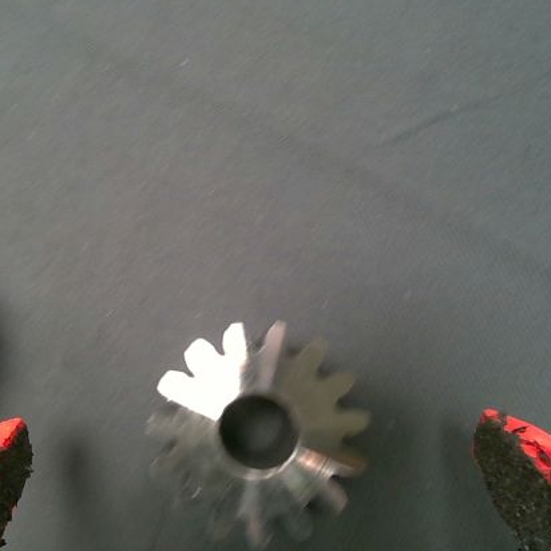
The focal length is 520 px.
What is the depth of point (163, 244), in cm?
12.5
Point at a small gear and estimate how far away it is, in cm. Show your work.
Location: (252, 427)
Edge pixels: (187, 497), (323, 376)
Apparent size = √((323 − 187)² + (497 − 376)²) = 182 px
True size ≈ 3.6 cm
Distance from the camera = focal length × true size / apparent size = 520 × 3.6 / 182 = 10.3 cm
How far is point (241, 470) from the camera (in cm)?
10.1
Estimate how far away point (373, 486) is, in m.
0.118
